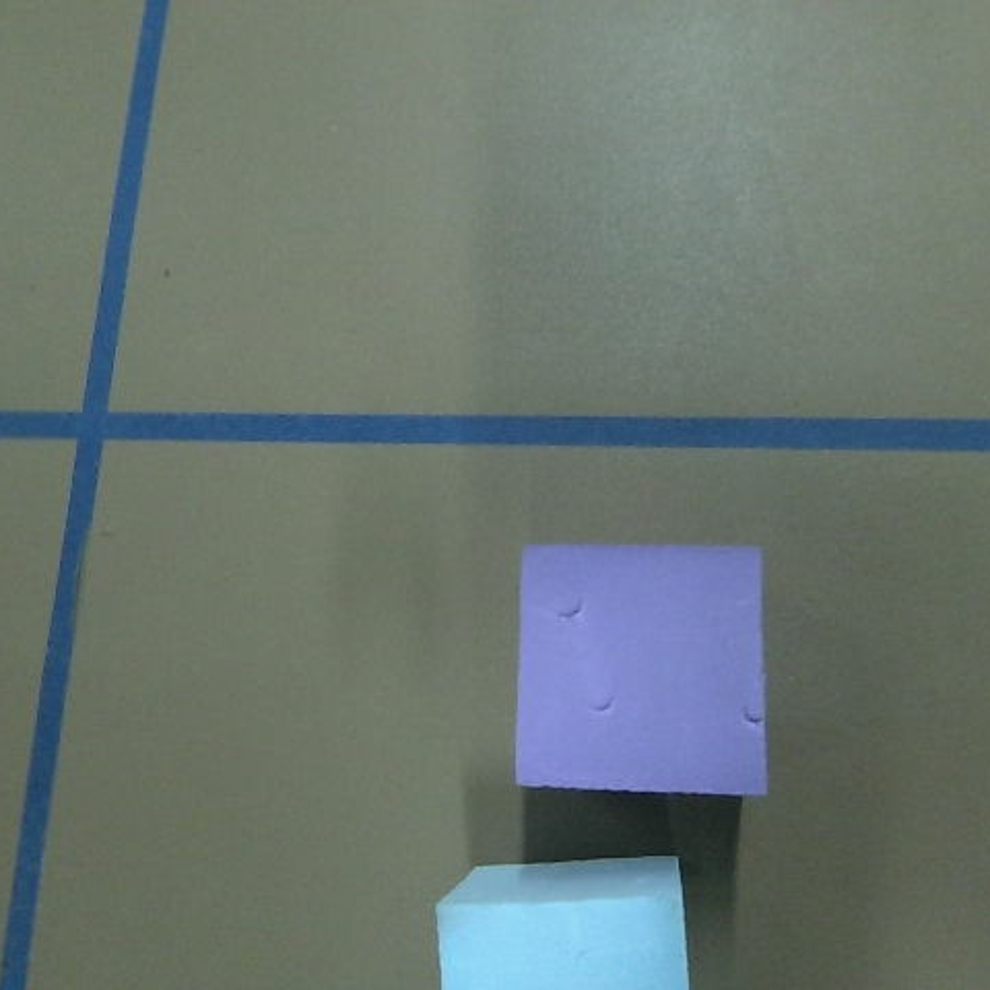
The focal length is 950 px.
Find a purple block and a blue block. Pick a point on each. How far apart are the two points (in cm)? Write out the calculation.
Purple block: pixel (640, 638), depth ≈ 23.9 cm
Blue block: pixel (599, 922), depth ≈ 22.4 cm
Difference across the image ≈ 6.6 cm
Depth difference = 23.9 − 22.4 = 1.5 cm
Distance = √(difference across the image² + depth difference²) = √(6.6² + 1.5²) = 6.8 cm
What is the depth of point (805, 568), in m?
0.29
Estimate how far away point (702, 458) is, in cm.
30.6
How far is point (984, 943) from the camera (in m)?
0.27
